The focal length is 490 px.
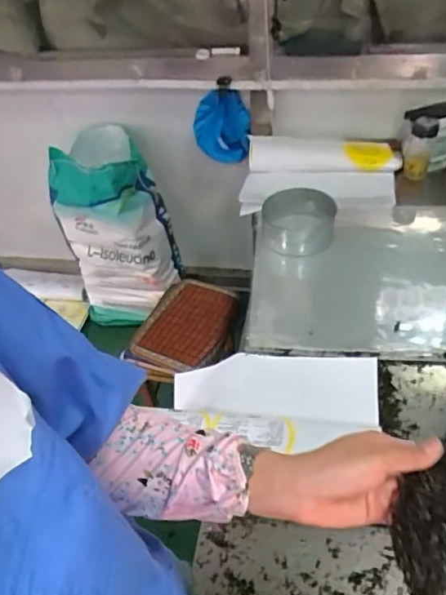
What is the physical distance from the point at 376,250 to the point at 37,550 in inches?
52.65

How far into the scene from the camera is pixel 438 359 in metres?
1.08

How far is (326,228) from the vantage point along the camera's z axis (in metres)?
1.49

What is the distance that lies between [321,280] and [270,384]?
1.428 feet

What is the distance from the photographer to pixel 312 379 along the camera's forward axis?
41.94 inches

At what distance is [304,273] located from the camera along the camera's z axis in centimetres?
146.3

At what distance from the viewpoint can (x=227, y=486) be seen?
0.38 metres

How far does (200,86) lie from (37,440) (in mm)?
1764

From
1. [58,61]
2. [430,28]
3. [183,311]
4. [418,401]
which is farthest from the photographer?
[58,61]

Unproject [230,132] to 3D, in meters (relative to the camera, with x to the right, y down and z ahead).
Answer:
(0.028, -0.590, 1.925)

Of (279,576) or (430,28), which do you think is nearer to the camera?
(279,576)

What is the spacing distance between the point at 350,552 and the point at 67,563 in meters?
0.68

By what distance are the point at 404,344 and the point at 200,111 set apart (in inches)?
47.66

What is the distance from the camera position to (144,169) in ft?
6.32

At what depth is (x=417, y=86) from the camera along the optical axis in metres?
1.71

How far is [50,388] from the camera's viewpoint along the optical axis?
29.8cm

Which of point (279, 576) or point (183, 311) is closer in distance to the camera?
point (279, 576)

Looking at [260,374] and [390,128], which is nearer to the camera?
[260,374]

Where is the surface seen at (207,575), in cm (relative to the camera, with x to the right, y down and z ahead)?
(-2.5, 46.2, 75.3)

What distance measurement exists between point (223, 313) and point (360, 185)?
2.249 feet

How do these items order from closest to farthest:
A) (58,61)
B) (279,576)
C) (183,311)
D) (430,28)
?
(279,576), (183,311), (430,28), (58,61)

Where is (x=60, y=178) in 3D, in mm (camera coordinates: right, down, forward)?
(-592, -419, 1874)

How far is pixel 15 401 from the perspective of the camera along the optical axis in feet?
0.82
